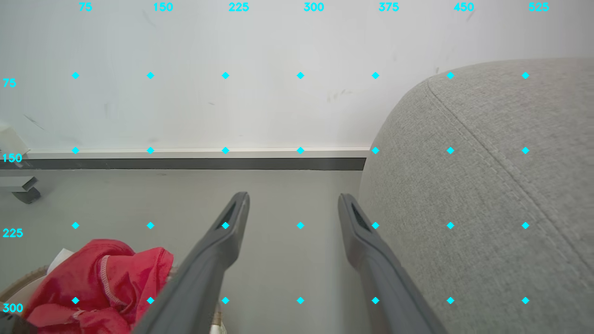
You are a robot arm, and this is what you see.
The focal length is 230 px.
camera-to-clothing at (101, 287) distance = 28 centimetres
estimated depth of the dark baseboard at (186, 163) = 65 centimetres
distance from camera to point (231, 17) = 40 centimetres
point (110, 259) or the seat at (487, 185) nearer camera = the seat at (487, 185)
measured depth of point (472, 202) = 13 centimetres
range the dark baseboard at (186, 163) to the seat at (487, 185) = 67 centimetres
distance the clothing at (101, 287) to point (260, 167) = 42 centimetres
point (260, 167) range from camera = 63 centimetres
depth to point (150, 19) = 41 centimetres
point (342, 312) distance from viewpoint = 37 centimetres
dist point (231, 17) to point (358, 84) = 27 centimetres
